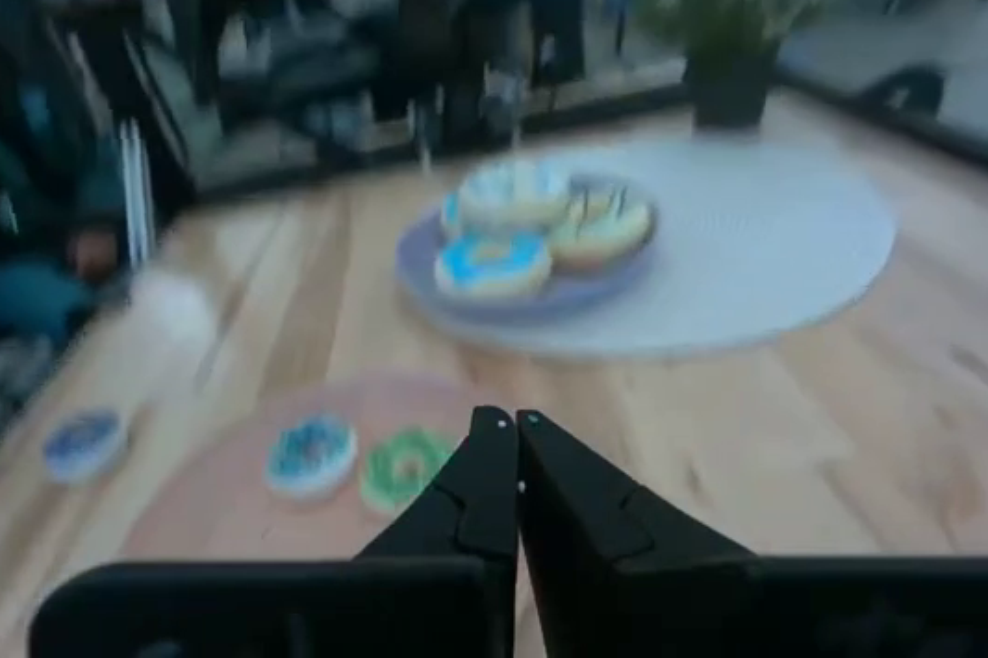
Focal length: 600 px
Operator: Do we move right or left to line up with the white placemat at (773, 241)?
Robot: right
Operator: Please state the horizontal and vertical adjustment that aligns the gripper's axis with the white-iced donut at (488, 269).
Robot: 1.0 centimetres to the right; 4.7 centimetres down
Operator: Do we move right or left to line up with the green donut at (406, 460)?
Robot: left
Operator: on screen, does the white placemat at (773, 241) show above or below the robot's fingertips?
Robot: above
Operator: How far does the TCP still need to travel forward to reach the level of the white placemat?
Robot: 32.1 centimetres
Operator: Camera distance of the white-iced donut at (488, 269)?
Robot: 39.7 centimetres
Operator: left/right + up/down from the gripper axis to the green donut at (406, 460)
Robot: 3.4 centimetres to the left; 10.4 centimetres down
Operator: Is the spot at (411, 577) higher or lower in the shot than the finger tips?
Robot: lower
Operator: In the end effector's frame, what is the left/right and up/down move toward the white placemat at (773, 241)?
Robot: 21.2 centimetres to the right; 3.5 centimetres down
